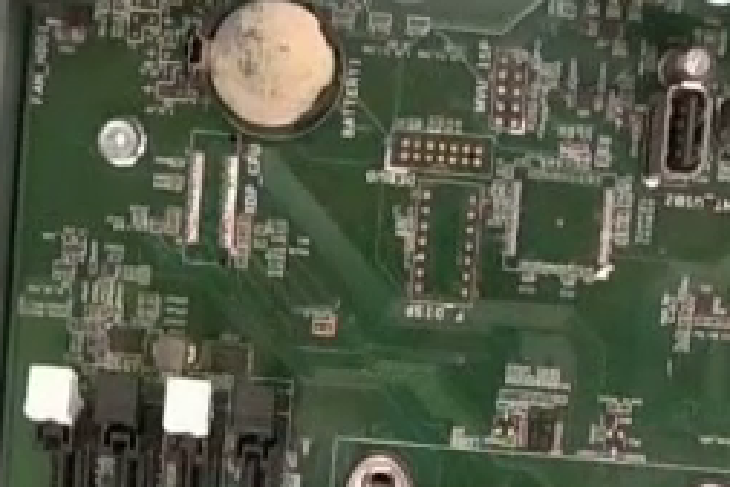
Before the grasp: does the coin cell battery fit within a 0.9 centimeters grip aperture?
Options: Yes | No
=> No
